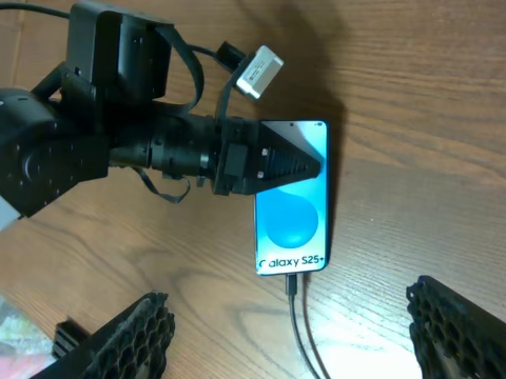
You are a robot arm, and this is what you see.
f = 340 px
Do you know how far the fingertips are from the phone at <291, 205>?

25.7 centimetres, roughly.

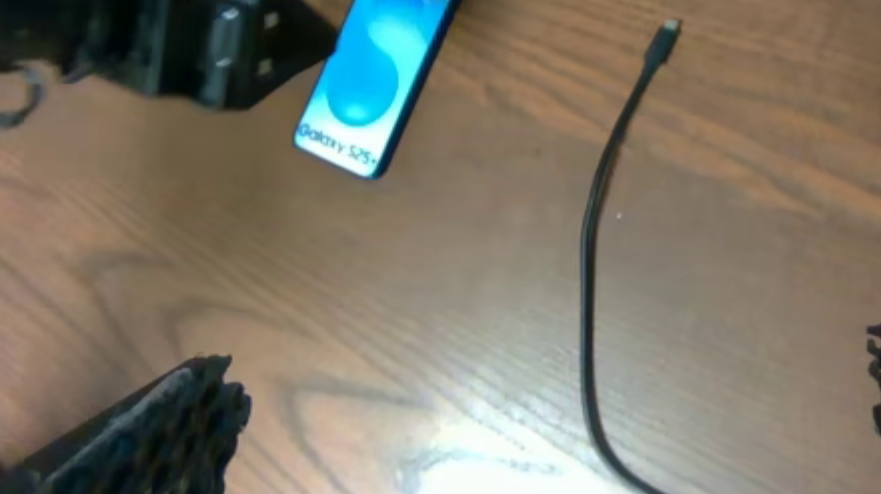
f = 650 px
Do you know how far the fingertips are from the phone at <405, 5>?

36.8 centimetres, roughly.

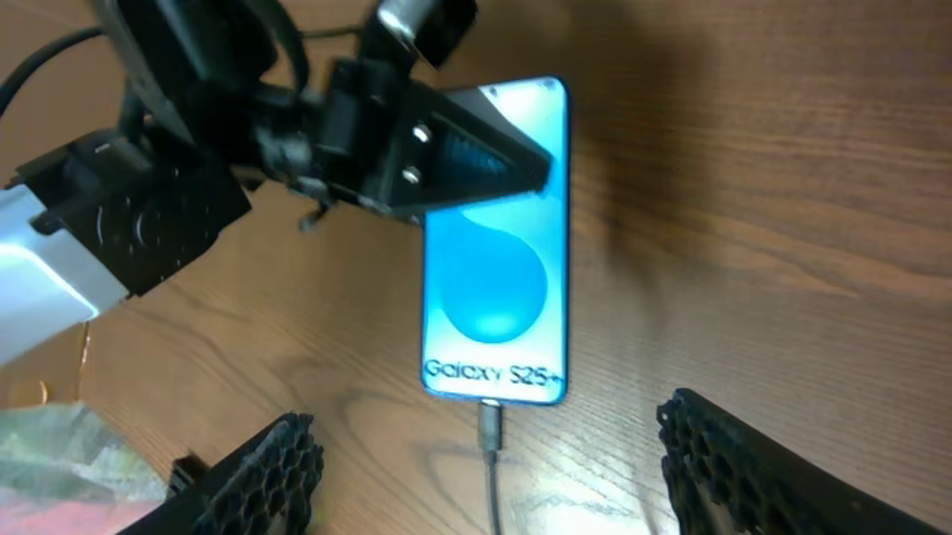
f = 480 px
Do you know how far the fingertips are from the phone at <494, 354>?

13.7 centimetres, roughly.

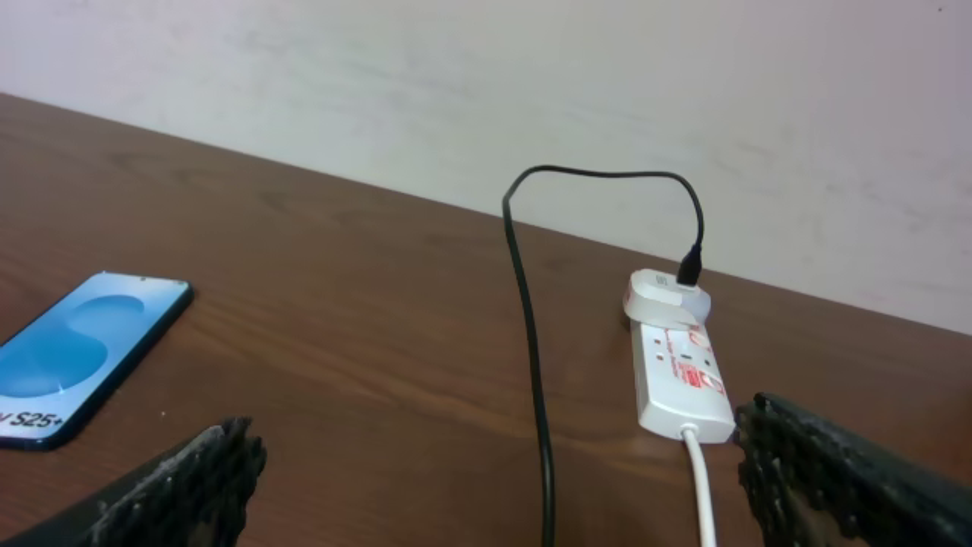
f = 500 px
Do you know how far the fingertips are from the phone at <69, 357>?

32.7 centimetres, roughly.

